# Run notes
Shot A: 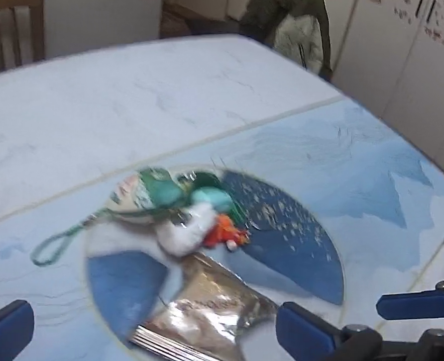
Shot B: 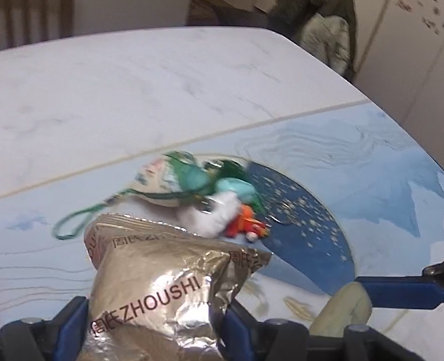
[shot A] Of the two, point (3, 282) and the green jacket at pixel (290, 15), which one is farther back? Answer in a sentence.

Looking at point (3, 282) and the green jacket at pixel (290, 15), the one further back is the green jacket at pixel (290, 15).

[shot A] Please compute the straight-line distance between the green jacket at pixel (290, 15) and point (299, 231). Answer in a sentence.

distance from the green jacket at pixel (290, 15) to point (299, 231) is roughly 1282 millimetres

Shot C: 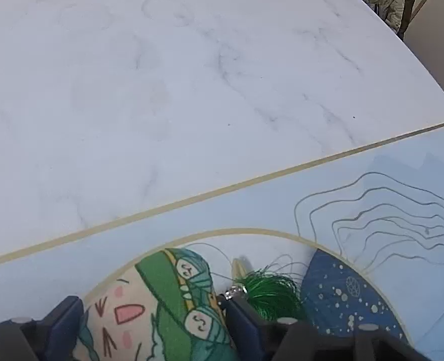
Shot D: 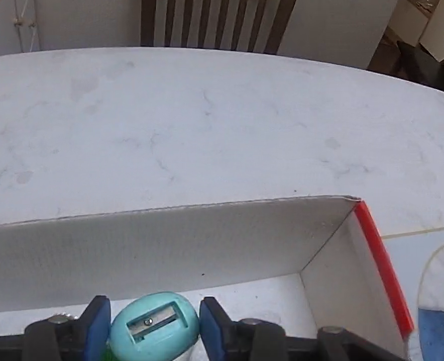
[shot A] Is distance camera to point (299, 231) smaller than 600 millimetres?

yes

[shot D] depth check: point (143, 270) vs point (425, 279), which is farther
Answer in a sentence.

Between point (143, 270) and point (425, 279), the one lying at greater depth is point (425, 279).

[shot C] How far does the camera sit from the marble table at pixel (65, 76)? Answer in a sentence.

The camera's distance to the marble table at pixel (65, 76) comes out to 219 millimetres.

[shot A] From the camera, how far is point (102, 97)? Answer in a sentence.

From the lens, point (102, 97) is about 484 millimetres away.

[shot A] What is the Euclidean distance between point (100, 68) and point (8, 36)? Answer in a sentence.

Measured point to point, point (100, 68) and point (8, 36) are 628 millimetres apart.

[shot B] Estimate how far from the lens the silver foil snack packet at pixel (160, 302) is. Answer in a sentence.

The distance between the lens and the silver foil snack packet at pixel (160, 302) is 123 millimetres.

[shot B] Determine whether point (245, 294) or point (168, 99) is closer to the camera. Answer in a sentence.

Of point (168, 99) and point (245, 294), the one nearer the lens is point (245, 294).

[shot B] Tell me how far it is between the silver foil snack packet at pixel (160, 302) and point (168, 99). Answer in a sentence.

Measured point to point, the silver foil snack packet at pixel (160, 302) and point (168, 99) are 378 millimetres apart.

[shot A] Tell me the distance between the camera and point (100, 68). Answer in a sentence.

As far as I can tell, point (100, 68) is 544 millimetres from the camera.

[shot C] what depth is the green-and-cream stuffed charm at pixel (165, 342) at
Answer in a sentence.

Looking through the camera, the green-and-cream stuffed charm at pixel (165, 342) is about 117 millimetres away.

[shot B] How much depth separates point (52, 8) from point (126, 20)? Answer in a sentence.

The additional distance from the camera to point (126, 20), beyond point (52, 8), is 303 millimetres.

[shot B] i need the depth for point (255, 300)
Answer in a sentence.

As far as I can tell, point (255, 300) is 299 millimetres from the camera.

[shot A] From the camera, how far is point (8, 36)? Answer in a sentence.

Point (8, 36) sits 921 millimetres from the camera.

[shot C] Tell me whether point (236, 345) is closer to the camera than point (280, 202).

yes

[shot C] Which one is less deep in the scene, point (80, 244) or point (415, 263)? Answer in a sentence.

From the camera's viewpoint, the closer of point (80, 244) and point (415, 263) is point (80, 244).

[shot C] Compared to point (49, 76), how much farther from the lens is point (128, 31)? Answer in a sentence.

The distance from the camera to point (128, 31) exceeds that to point (49, 76) by 46 millimetres.

